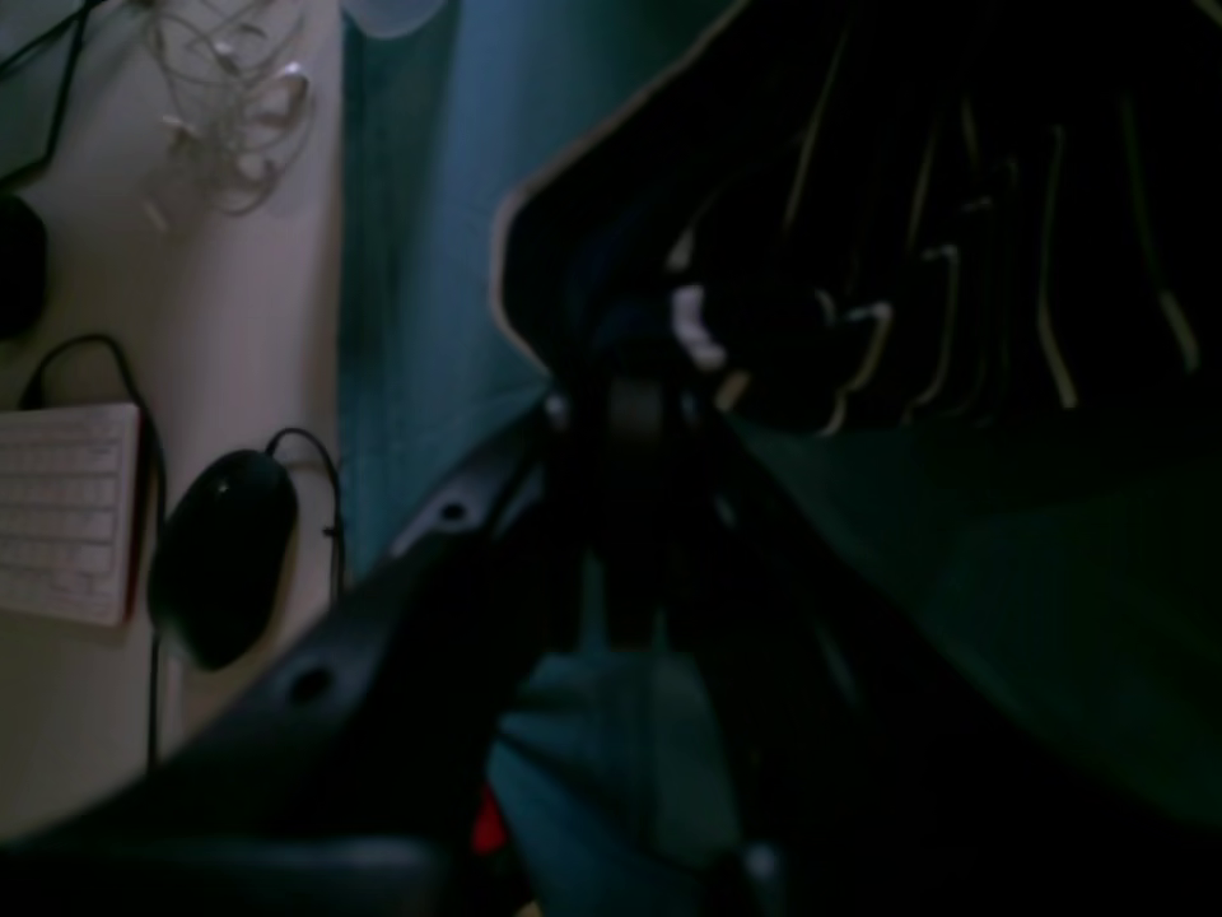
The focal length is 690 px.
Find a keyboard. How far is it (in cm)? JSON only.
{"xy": [17, 512], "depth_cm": 43.2}
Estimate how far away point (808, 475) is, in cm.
22.9
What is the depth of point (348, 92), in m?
0.376
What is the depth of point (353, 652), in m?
0.064
